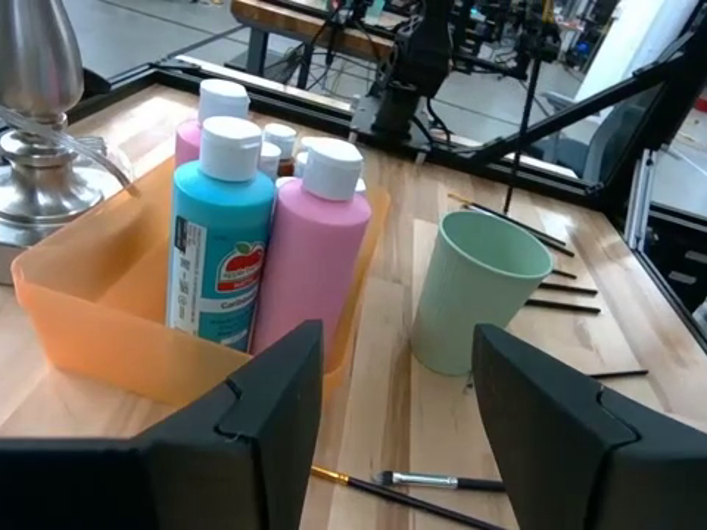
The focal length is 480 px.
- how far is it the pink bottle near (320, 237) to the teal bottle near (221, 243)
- They're about 4.7 cm apart.
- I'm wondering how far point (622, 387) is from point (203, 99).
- Estimated: 39.8 cm.
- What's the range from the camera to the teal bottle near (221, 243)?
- Its depth is about 23.0 cm.
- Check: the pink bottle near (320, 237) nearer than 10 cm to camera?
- no
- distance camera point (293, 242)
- Looks like 23.6 cm.
